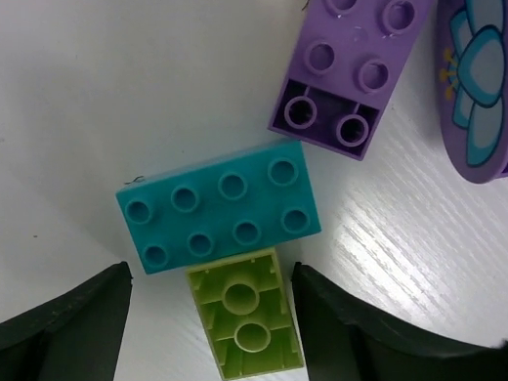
- width across the lime studded brick located at (x=239, y=296): 3 centimetres
- the lime studded brick located at (x=239, y=296) distance from lens: 14 centimetres
